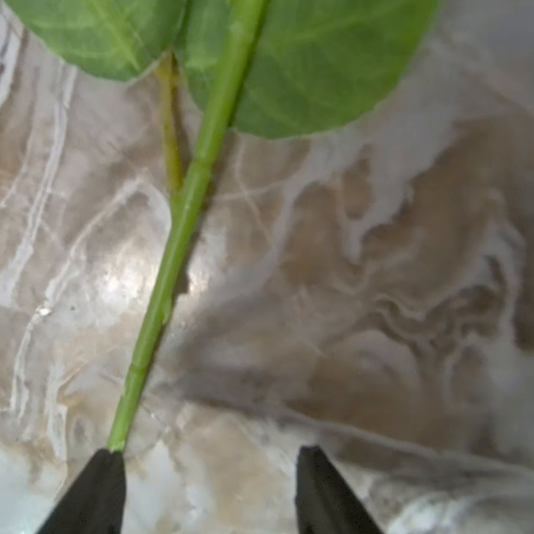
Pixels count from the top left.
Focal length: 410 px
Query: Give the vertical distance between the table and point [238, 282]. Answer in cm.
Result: 0.0 cm.
